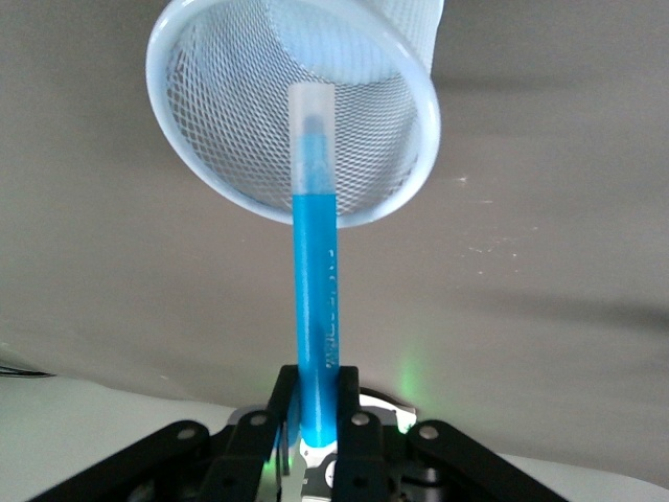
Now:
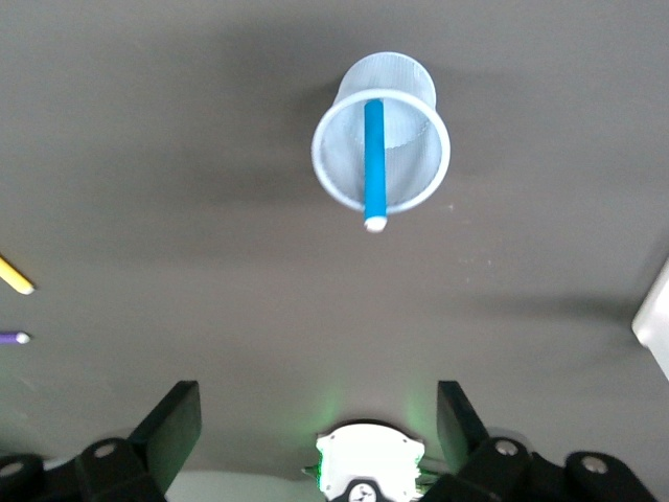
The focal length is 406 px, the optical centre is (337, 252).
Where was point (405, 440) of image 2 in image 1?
[394, 409]
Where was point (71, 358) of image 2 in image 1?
[26, 305]
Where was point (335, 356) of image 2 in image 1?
hidden
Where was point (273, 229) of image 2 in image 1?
[207, 193]
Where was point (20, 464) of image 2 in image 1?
on the gripper
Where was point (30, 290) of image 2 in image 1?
out of view
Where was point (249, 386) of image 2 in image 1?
[221, 346]
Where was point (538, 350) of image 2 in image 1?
[566, 351]
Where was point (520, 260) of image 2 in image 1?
[561, 256]
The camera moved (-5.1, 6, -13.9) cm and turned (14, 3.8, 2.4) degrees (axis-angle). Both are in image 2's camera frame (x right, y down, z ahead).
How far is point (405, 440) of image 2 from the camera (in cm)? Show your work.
Match in image 1: (394, 409)
Lens distortion: small
Corrected for the turn = (394, 409) rotated by (-14, -3.8, -2.4) degrees = (382, 533)
Disparity in y = 533 - 440 = 93 px
Pixels from centre = 533 - 252 = 281 px
Depth = (focal length × move down - pixels from centre × move ahead) / disparity = (406 × 6 - 281 × (-13.9)) / 93 = (2436 - (-3905.9)) / 93 = 6341.9 / 93 = 68.2 cm
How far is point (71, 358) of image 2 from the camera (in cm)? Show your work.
Match in image 1: (26, 305)
Lens distortion: small
Corrected for the turn = (26, 305) rotated by (-14, -3.8, -2.4) degrees = (-39, 434)
Disparity in x = -39 - 71 = -110 px
Pixels from centre = -39 - 337 = -376 px
Depth = (focal length × move right - pixels from centre × move ahead) / disparity = (406 × (-5.1) - (-376) × (-13.9)) / (-110) = (-2070.6 - 5226.4) / (-110) = -7297 / (-110) = 66.3 cm
